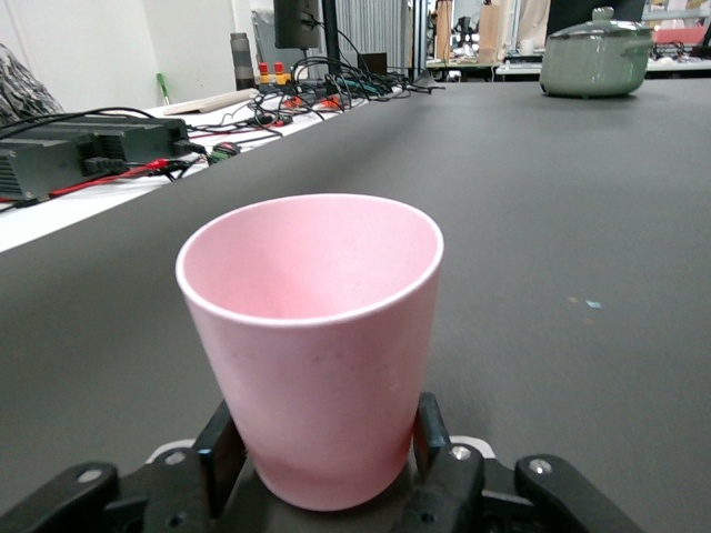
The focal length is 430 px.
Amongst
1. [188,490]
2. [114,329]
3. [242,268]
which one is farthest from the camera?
[114,329]

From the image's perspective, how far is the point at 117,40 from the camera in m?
2.342

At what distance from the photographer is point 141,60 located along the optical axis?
2.513 meters

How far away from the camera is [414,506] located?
8.7 cm

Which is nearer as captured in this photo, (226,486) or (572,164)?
(226,486)

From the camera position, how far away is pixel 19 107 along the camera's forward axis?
1.291 metres

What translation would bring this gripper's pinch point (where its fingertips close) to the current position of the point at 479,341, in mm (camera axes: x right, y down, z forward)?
(71, -27, 51)

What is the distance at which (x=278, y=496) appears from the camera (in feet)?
0.453

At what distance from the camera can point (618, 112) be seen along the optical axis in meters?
0.834

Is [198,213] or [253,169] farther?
[253,169]

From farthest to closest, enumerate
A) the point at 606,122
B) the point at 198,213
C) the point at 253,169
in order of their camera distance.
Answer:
the point at 606,122 > the point at 253,169 > the point at 198,213

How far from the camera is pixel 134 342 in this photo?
226 mm

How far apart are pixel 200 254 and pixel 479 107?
0.991 metres

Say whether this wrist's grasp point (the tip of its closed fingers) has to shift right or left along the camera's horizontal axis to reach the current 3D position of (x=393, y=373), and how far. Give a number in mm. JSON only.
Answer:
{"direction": "right", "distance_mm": 19}

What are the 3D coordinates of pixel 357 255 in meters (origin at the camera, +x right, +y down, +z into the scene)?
(-0.001, -0.005, 0.147)

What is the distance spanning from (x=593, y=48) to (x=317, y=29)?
80.9 centimetres

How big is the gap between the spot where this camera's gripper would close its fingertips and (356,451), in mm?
55

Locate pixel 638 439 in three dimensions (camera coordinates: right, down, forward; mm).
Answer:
(104, 63, 159)

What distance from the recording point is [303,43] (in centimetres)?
124.9

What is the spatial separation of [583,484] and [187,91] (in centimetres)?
302.9

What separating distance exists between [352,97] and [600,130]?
0.741m

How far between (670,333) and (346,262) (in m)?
0.177

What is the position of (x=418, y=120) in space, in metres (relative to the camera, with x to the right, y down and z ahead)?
(0.115, -0.293, 0.836)

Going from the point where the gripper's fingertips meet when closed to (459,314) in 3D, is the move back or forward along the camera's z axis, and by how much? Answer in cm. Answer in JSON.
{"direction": "forward", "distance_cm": 7.3}

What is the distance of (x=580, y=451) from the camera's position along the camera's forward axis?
15.5 centimetres

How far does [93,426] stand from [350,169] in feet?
1.342

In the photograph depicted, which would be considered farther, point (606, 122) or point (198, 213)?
point (606, 122)
